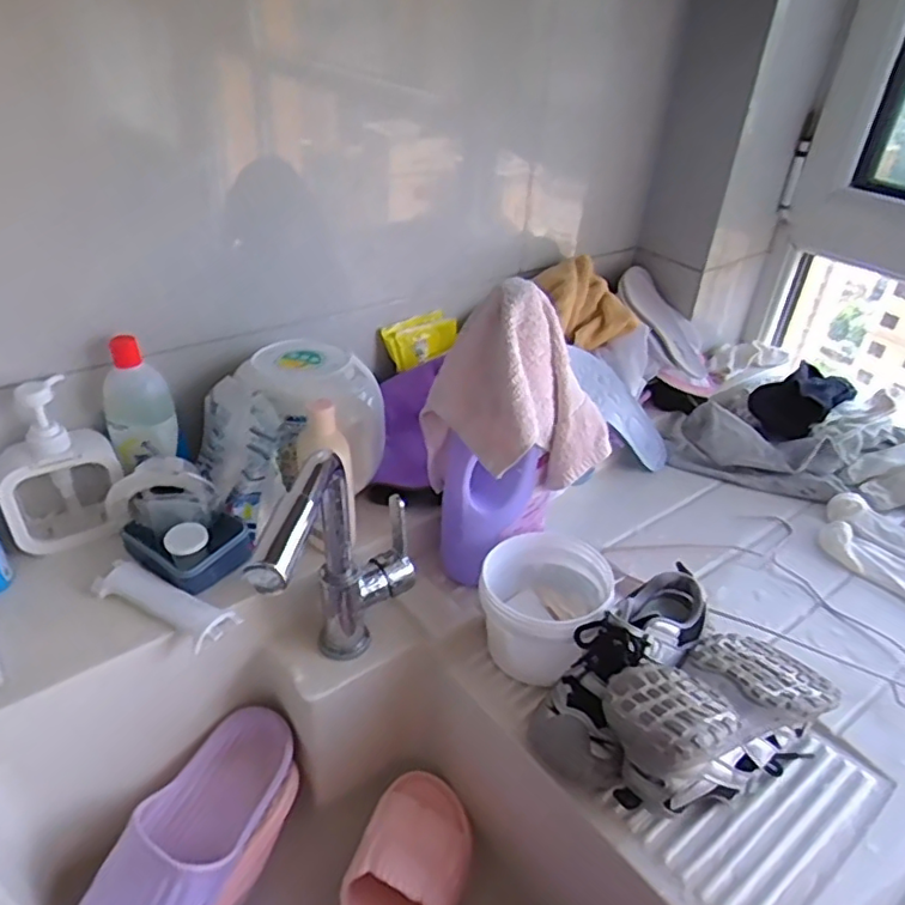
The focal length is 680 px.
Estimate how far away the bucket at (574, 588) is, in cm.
68.7
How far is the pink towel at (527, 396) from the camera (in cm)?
63.9
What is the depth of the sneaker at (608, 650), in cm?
62.0
